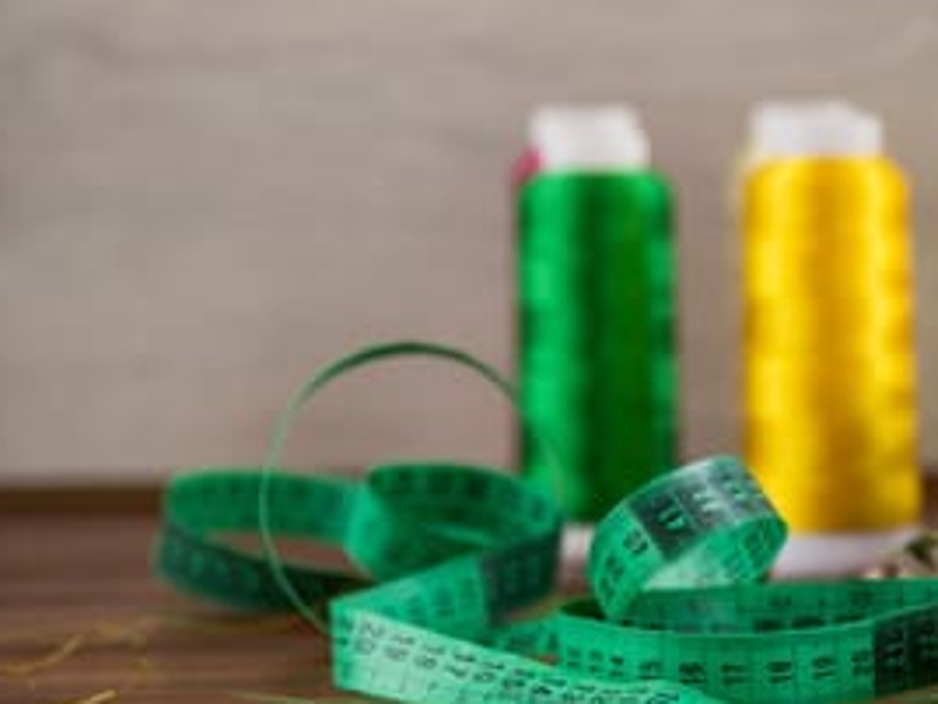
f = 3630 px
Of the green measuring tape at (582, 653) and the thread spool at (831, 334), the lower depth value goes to the green measuring tape.
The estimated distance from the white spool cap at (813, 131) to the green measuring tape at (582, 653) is 193 millimetres.
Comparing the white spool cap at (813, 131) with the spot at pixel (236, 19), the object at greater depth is the spot at pixel (236, 19).
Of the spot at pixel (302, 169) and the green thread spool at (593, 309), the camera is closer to the green thread spool at (593, 309).
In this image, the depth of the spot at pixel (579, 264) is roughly 869 millimetres.
